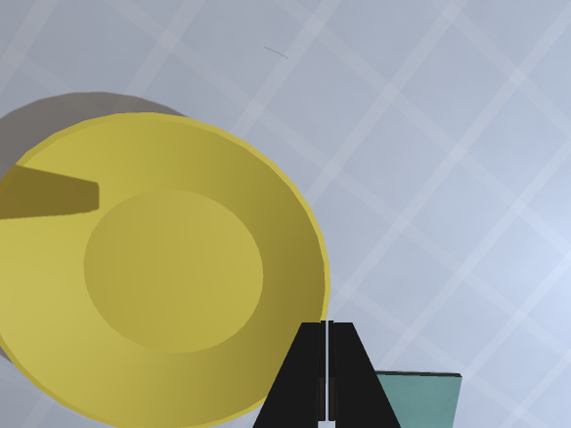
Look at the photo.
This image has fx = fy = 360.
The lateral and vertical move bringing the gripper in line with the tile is 6 cm right and 11 cm down.
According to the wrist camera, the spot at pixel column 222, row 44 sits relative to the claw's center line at 11 cm up.
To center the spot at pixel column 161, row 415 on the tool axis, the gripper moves 9 cm left and 9 cm down.
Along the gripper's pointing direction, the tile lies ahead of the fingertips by 9 cm.
